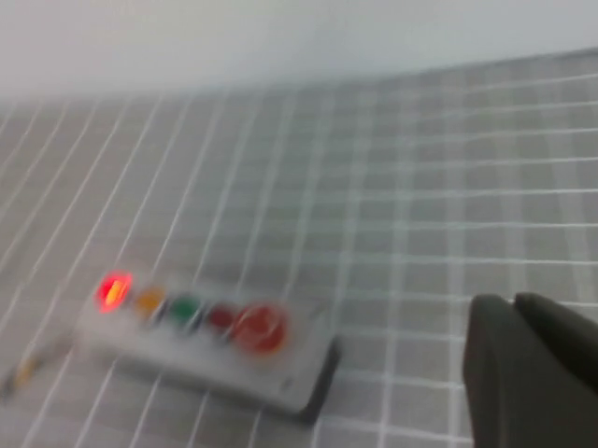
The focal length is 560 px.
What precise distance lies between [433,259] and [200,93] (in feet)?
1.35

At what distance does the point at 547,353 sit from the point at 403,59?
631 millimetres

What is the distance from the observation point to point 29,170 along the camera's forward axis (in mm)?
735

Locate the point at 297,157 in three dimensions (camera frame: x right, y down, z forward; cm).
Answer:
(0.7, -8.1, 62.4)

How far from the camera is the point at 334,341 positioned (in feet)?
1.53

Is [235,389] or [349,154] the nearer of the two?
[235,389]

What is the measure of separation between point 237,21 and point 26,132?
35.3 cm

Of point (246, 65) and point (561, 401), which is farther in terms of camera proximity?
point (246, 65)

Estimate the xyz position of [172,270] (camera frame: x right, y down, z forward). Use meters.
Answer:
(-0.118, 0.040, 0.559)

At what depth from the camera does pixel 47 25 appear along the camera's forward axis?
2.370 ft

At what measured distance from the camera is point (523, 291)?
0.45 m

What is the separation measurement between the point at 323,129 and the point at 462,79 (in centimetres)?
16.3

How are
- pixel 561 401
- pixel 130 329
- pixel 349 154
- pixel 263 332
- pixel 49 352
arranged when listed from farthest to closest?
pixel 349 154, pixel 49 352, pixel 130 329, pixel 263 332, pixel 561 401

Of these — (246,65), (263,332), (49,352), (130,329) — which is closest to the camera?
(263,332)

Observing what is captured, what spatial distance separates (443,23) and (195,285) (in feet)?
1.32

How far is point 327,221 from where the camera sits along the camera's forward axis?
21.76 inches

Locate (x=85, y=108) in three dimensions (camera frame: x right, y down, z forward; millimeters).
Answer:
(-289, -171, 799)

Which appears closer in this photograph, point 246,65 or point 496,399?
point 496,399

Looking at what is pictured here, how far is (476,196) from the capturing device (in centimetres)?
52.7

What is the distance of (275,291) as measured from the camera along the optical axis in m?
0.51

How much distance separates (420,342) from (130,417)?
0.24m

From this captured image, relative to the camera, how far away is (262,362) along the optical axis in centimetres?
39.2

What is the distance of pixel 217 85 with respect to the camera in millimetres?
748
